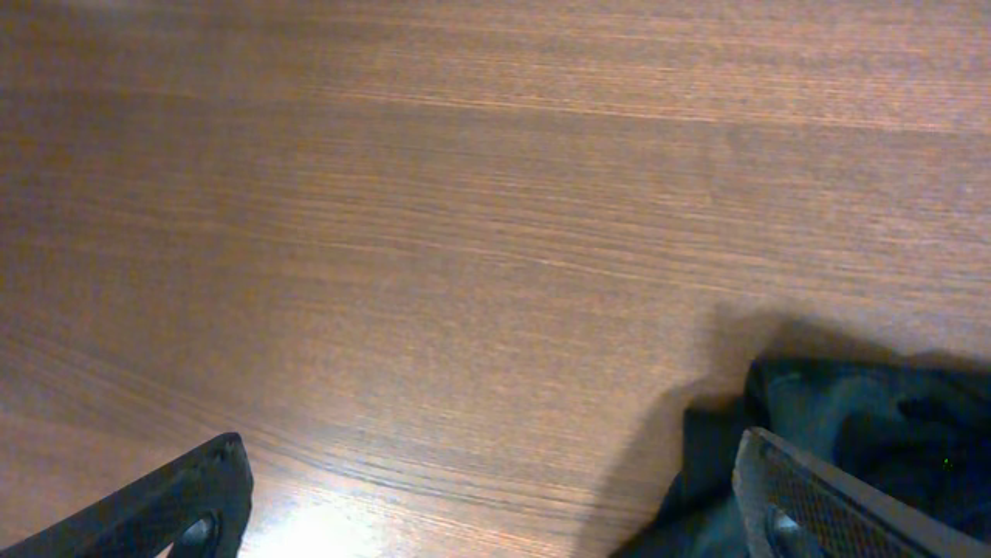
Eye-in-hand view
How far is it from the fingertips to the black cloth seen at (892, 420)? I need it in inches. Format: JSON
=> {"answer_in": 11.5}
